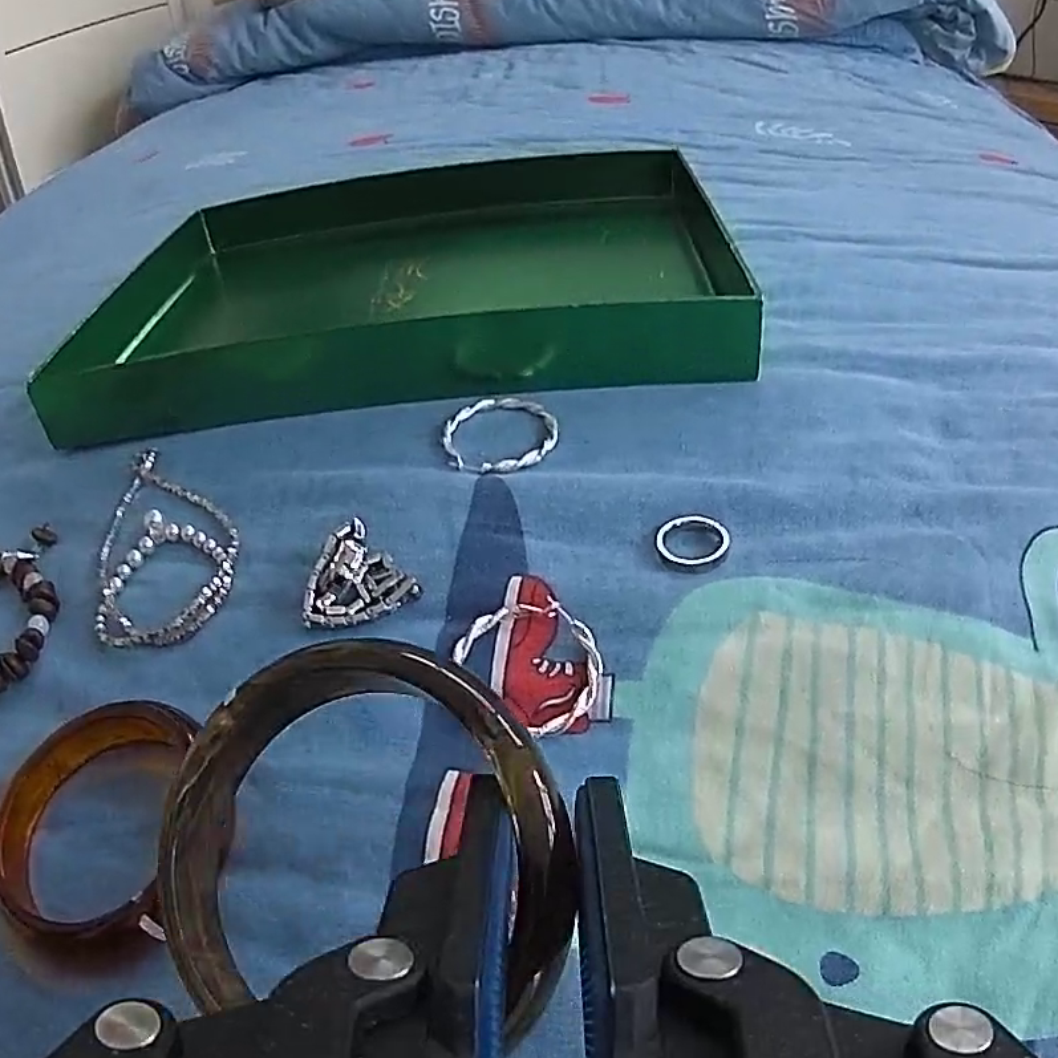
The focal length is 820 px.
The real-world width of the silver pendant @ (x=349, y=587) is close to 30 mm.
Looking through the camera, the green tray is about 376 mm away.
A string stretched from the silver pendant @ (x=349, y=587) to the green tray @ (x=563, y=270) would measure 223 mm.
